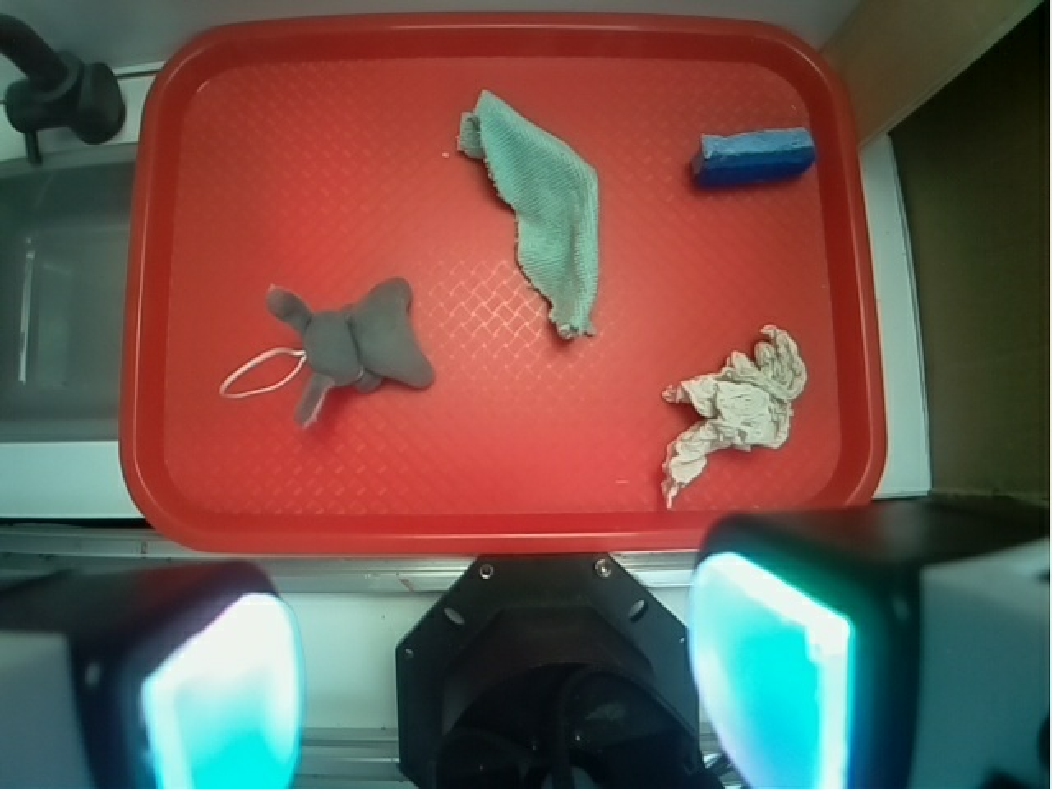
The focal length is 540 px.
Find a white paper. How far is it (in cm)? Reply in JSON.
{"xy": [742, 403], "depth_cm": 26.7}
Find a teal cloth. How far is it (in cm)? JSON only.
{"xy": [551, 204], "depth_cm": 28.4}
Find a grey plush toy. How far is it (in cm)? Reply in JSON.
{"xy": [355, 347], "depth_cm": 27.3}
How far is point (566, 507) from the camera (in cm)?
29.3
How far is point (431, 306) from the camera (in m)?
0.300
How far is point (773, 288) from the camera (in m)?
0.304
